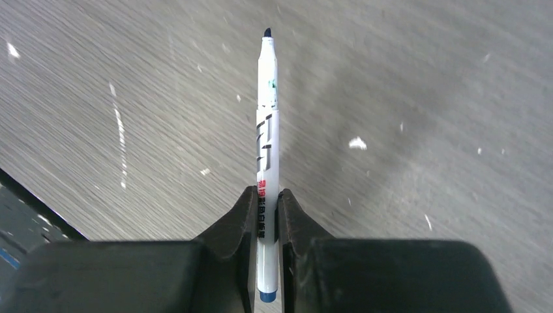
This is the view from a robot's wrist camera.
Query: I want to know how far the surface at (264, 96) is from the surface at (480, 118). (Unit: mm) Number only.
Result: 124
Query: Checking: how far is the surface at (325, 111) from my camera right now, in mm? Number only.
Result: 177
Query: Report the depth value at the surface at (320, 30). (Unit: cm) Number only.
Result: 17.0
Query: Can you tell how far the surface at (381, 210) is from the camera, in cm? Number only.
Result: 17.8
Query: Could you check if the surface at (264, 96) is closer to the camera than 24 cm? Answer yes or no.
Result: Yes
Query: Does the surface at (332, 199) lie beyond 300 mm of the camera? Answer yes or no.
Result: No
